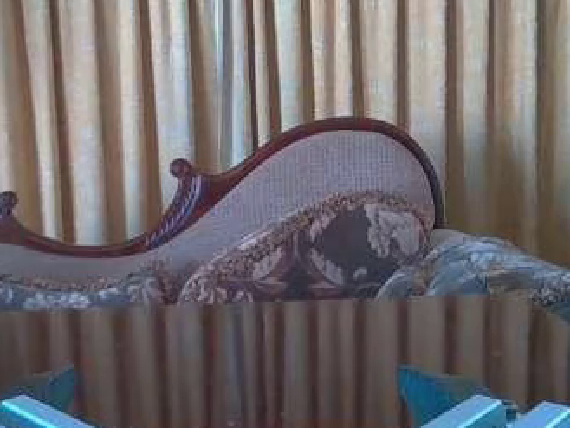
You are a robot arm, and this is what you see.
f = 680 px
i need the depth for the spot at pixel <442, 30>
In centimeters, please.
~270.5 centimeters
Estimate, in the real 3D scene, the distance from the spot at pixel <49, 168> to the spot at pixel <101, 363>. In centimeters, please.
~202.4 centimeters
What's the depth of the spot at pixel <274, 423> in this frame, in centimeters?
~58.2 centimeters
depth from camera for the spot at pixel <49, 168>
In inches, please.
~101.6 inches
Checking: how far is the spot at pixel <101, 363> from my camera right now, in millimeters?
~722 millimeters
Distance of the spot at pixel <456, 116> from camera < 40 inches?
Nope
